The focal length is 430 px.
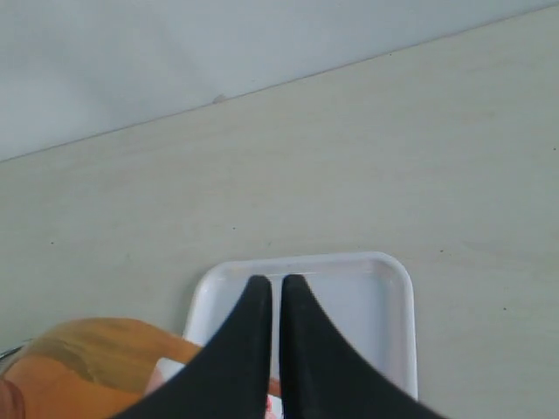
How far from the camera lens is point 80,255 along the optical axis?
0.530 metres

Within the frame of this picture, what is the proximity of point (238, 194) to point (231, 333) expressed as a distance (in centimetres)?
38.5

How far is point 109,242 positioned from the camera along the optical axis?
0.519 m

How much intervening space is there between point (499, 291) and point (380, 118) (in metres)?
0.204

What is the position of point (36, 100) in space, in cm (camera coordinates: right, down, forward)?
(-34.8, -13.1, 62.7)

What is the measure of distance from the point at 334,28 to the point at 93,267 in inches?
15.13

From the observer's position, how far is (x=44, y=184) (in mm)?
666

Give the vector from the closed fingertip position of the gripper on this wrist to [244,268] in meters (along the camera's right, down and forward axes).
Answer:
(-0.030, 0.040, 0.280)

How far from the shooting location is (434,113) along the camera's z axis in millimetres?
411

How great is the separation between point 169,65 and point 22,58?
196 millimetres

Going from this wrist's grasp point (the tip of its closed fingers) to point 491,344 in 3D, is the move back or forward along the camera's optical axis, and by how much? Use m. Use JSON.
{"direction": "forward", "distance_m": 0.166}

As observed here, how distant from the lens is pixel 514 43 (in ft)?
1.356

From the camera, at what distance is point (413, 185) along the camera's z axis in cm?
37.8

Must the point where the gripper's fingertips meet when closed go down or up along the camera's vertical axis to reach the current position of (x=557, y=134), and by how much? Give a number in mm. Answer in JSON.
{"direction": "up", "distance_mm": 77}

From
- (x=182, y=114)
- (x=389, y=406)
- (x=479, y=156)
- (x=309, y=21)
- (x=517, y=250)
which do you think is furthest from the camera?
(x=182, y=114)

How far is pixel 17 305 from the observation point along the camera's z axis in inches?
20.68

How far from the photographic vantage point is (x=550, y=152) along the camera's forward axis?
1.113 ft

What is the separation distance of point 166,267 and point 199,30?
0.871ft

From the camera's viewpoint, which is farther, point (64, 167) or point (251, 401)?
point (64, 167)

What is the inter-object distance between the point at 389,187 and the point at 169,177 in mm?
280

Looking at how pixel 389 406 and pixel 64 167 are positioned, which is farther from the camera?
pixel 64 167

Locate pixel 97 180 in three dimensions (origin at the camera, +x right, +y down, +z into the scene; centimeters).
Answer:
(-25.3, -1.6, 60.8)

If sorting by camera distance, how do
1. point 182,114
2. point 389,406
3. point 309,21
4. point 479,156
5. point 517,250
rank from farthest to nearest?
point 182,114, point 309,21, point 479,156, point 517,250, point 389,406

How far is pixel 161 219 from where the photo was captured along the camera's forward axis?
50.0 centimetres

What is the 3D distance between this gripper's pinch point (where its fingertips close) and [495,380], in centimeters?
22.5

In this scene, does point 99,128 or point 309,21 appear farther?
point 99,128

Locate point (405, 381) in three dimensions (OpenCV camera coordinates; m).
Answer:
(0.087, 0.129, 0.295)
